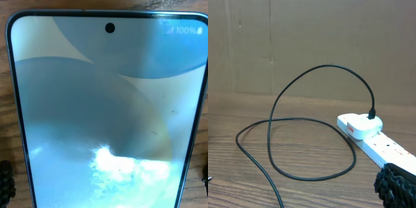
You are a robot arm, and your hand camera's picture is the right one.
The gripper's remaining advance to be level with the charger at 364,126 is 251 mm.
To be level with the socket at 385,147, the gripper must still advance 220 mm.
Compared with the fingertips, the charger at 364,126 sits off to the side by 145 mm to the right.
